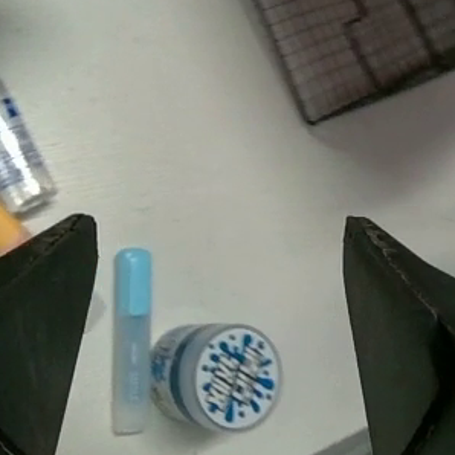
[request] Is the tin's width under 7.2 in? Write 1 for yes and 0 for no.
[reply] 1
